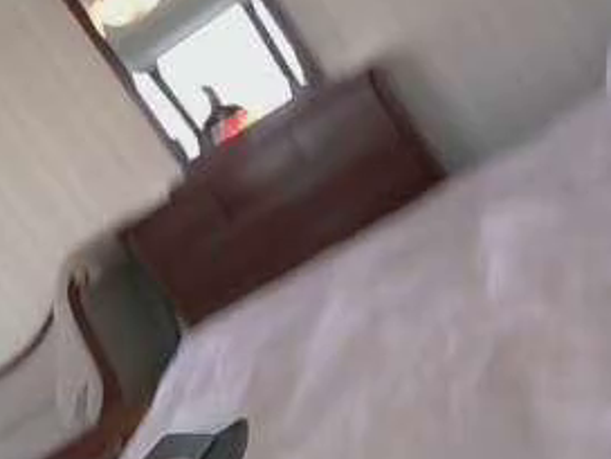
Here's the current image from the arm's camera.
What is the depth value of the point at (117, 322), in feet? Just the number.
11.0

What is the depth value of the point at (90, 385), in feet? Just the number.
10.7

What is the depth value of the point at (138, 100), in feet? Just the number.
12.1

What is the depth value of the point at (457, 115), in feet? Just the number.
11.8

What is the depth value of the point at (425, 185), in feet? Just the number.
10.5

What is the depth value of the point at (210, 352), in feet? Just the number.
5.4

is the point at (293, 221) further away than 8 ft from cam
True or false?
True.

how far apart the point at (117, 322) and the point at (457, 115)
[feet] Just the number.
5.1

